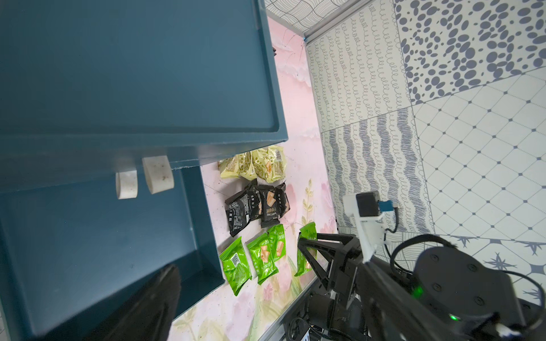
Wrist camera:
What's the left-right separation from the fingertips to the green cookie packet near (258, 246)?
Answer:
left: 0.8 in
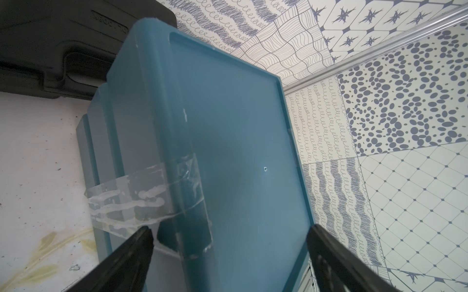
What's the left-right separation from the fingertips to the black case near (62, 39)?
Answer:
left: 7.5 in
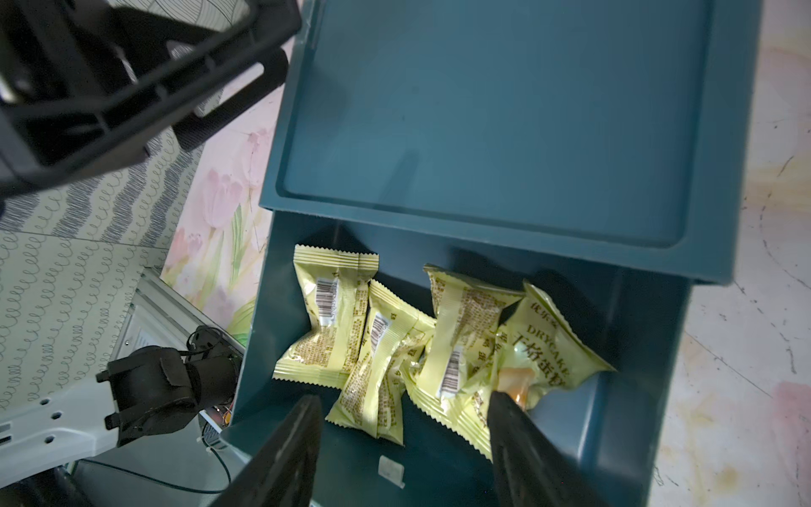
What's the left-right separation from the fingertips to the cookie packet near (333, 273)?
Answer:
left: 1.7 in
